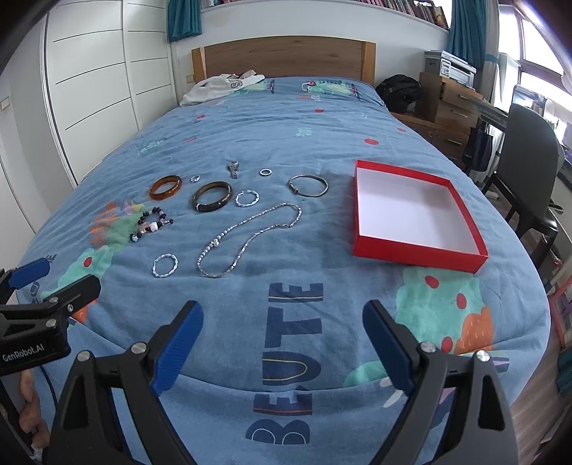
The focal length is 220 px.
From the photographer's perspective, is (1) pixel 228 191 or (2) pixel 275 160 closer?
(1) pixel 228 191

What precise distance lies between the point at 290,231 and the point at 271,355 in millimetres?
163

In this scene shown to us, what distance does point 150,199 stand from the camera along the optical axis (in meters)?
0.386

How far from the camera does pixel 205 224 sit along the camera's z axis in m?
0.324

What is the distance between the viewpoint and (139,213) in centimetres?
35.4

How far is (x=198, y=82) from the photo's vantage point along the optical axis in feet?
4.912

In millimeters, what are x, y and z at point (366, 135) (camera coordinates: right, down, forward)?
(265, -336, 603)

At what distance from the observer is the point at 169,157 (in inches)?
20.40

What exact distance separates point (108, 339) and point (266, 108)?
100.0 cm

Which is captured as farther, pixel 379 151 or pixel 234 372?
pixel 379 151

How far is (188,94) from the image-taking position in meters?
1.254

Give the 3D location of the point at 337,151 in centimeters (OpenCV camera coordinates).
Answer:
(13.3, -21.8, 49.2)

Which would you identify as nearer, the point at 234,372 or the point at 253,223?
the point at 234,372

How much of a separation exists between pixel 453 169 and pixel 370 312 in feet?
2.083

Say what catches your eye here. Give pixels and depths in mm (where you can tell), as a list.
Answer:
- black bag [397, 89]: 1222 mm
- black chair [529, 161]
- necklace [247, 238]

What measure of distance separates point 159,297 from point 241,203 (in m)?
0.196

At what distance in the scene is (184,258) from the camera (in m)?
0.282

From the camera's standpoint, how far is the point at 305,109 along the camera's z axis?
82.5 cm
